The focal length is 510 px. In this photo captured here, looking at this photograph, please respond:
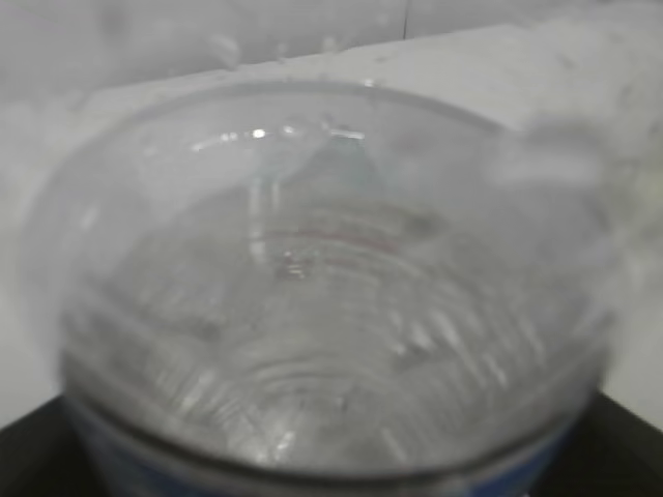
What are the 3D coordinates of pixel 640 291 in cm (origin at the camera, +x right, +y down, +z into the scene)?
(13.6, 2.6, 22.6)

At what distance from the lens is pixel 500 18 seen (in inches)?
22.76

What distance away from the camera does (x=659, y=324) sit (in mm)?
210

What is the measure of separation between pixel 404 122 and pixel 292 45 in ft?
0.517

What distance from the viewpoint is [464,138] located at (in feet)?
1.102

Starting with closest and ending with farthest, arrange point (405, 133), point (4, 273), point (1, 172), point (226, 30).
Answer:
point (4, 273) < point (1, 172) < point (405, 133) < point (226, 30)

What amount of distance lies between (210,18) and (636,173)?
317mm

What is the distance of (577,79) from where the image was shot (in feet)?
1.401

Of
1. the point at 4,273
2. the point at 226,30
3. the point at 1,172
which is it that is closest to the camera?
the point at 4,273

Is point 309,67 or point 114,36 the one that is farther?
point 309,67

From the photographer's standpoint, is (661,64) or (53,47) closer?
(53,47)

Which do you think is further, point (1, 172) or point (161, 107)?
point (161, 107)

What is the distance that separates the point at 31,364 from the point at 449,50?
0.420m

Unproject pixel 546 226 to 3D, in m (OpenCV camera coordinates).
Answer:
(0.110, -0.003, 0.263)

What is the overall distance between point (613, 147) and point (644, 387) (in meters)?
0.197

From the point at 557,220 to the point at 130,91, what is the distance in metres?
0.292

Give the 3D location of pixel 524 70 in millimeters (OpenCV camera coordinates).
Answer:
(165, -137, 438)

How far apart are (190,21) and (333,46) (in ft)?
0.450

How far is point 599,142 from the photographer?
0.336 metres

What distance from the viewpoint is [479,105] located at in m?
0.376

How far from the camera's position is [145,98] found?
35.4 cm

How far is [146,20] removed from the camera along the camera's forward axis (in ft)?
1.219

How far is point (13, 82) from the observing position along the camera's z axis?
0.345m
